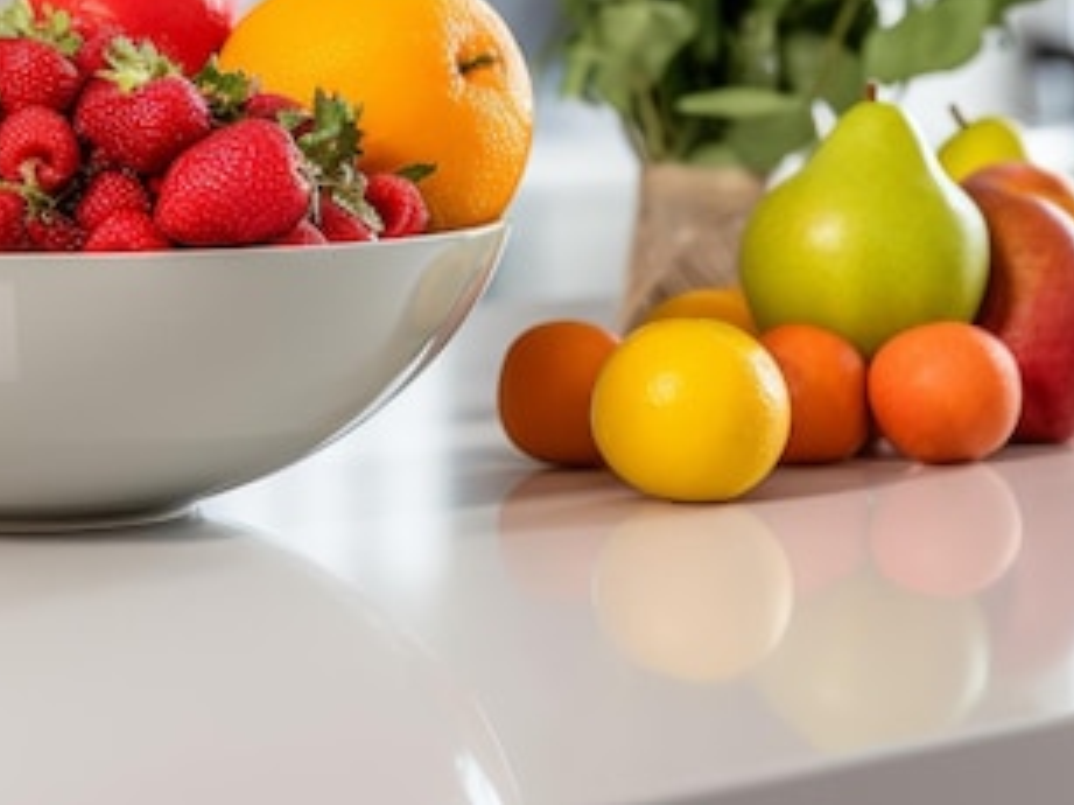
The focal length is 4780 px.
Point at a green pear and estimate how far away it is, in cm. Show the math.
Pixel: (865, 236)
Edges: (739, 278), (974, 201)
Apparent span = √((974 - 739)² + (278 - 201)²) = 247 px
True span ≈ 7.9 cm
Distance from the camera = focal length · true span / apparent span = 4780 · 7.9 / 247 = 152.9 cm
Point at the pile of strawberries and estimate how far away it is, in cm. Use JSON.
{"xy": [78, 148], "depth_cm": 134.1}
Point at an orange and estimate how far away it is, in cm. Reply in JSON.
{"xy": [404, 75], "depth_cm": 143.1}
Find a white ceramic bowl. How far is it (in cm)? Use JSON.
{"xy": [36, 362], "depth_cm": 132.7}
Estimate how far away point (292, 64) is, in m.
1.435
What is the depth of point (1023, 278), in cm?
154.5
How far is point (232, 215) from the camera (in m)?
1.321
